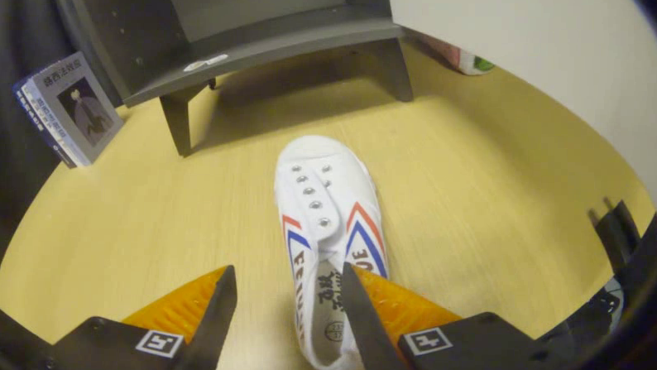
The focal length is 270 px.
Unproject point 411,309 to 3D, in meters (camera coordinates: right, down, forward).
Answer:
(0.037, 0.061, 0.101)

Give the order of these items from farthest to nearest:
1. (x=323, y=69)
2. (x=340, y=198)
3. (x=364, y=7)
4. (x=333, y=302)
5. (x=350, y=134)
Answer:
1. (x=323, y=69)
2. (x=364, y=7)
3. (x=350, y=134)
4. (x=340, y=198)
5. (x=333, y=302)

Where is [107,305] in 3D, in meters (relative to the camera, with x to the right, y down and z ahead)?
(-0.231, 0.160, 0.191)

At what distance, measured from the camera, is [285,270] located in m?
0.21

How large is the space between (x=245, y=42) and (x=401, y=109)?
24.1 centimetres

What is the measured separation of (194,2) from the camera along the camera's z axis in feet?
1.26

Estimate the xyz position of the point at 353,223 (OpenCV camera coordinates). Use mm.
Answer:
(18, 32, 192)

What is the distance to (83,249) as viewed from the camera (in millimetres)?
251

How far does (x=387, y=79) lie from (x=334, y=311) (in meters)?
0.40

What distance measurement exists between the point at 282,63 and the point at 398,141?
408 mm

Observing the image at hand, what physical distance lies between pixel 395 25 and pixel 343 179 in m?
0.22

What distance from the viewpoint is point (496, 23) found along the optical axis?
0.408 ft

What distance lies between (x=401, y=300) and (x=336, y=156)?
0.536 feet

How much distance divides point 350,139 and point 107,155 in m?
0.49

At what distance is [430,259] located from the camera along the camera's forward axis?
20.0 centimetres

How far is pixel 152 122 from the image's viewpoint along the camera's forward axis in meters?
0.47

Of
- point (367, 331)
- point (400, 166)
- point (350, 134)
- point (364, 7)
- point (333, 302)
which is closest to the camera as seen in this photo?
point (367, 331)

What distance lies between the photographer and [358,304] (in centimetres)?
11.7

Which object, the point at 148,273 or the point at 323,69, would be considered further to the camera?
the point at 323,69

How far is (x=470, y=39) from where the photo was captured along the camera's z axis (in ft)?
0.53

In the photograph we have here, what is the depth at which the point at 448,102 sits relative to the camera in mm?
345

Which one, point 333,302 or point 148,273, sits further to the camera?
point 148,273
